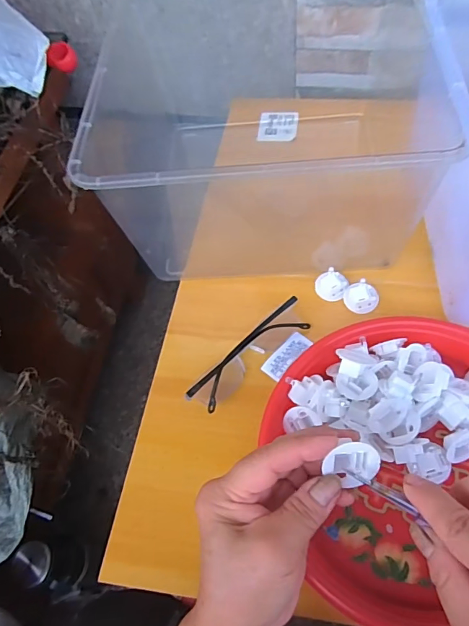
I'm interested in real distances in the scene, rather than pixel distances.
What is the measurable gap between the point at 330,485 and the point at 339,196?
0.973 ft

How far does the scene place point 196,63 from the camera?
65.0 centimetres

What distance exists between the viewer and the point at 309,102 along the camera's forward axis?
0.652m

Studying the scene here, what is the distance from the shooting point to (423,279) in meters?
0.413

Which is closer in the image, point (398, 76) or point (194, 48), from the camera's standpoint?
point (398, 76)

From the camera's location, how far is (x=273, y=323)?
0.389 m

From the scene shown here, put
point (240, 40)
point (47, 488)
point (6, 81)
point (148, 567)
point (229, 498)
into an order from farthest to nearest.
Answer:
point (47, 488) > point (240, 40) > point (6, 81) > point (148, 567) > point (229, 498)

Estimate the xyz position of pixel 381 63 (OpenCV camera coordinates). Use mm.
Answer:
(193, -318, 577)

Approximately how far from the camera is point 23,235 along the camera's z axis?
21.64 inches

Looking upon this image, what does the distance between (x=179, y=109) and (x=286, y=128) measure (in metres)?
0.226

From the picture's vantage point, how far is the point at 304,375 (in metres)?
0.347

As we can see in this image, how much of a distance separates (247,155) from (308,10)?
0.194 m

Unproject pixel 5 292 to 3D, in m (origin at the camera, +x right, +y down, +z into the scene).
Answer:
(-0.318, -0.024, 0.614)

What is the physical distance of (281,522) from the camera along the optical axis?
0.210 meters

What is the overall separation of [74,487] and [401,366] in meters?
0.616

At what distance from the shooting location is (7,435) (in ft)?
1.676

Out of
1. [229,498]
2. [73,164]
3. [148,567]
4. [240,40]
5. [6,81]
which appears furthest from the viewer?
[240,40]

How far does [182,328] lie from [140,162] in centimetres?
43.6

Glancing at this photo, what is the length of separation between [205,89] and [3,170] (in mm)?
315

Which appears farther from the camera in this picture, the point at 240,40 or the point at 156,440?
the point at 240,40

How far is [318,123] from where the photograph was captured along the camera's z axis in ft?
1.817

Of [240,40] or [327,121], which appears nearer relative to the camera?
[327,121]

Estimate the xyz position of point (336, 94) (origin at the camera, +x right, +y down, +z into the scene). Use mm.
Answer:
(150, -308, 638)
